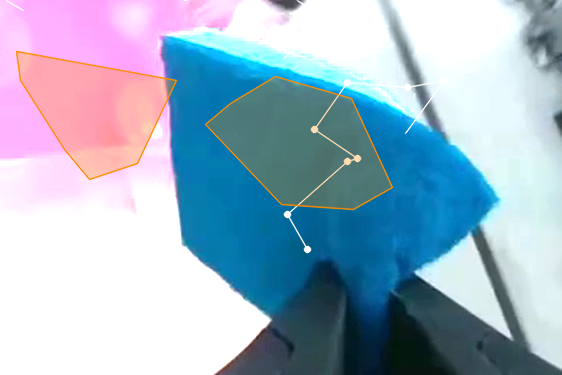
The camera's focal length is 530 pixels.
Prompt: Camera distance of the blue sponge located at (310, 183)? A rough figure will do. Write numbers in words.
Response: Ten centimetres.

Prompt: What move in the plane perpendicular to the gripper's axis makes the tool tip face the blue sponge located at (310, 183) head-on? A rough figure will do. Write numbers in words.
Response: Left: one centimetre and up: two centimetres.

